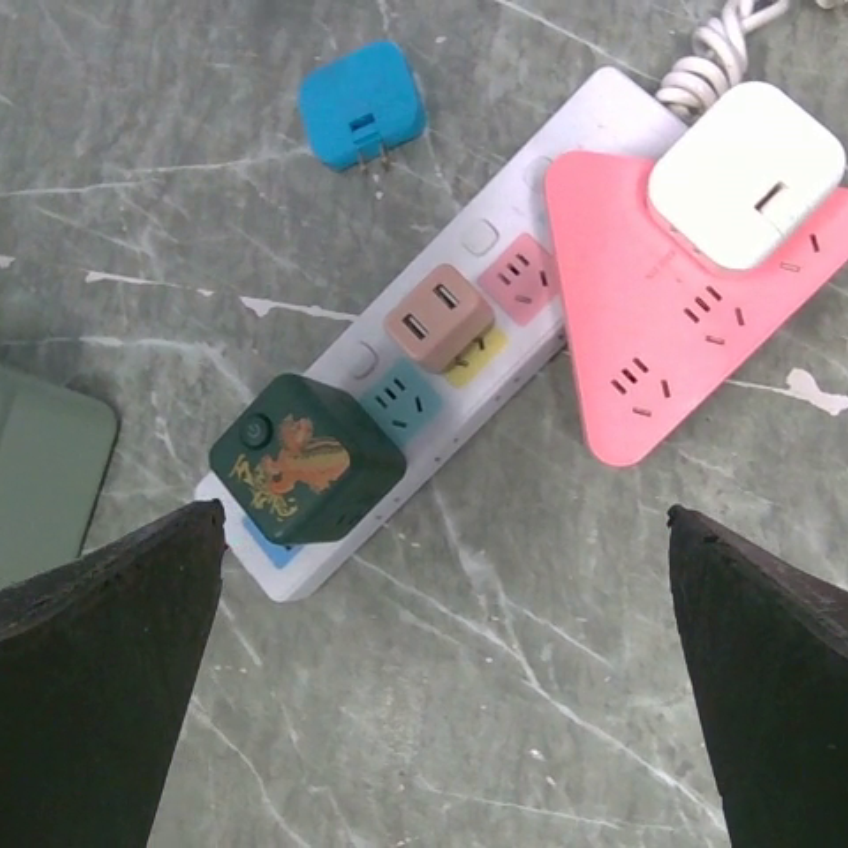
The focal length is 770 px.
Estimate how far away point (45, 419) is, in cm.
38.4
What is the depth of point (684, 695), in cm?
34.8
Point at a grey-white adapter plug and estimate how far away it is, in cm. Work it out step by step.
Location: (749, 172)
Edges: (684, 239), (807, 112)
Span in the image = sqrt((807 - 684)^2 + (239 - 112)^2) = 177 px
Actual span ≈ 6.6 cm
Depth = focal length * actual span / span in the image = 770 * 6.6 / 177 = 28.7 cm
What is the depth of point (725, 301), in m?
0.314
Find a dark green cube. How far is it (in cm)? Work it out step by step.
Location: (308, 463)
Edges: (248, 409), (361, 517)
Span in the image = sqrt((361 - 248)^2 + (517 - 409)^2) = 156 px
Actual span ≈ 7.0 cm
Depth = focal length * actual span / span in the image = 770 * 7.0 / 156 = 34.6 cm
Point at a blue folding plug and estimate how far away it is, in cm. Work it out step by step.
Location: (359, 96)
Edges: (306, 133), (414, 81)
Span in the image = sqrt((414 - 306)^2 + (133 - 81)^2) = 120 px
Actual span ≈ 6.6 cm
Depth = focal length * actual span / span in the image = 770 * 6.6 / 120 = 42.4 cm
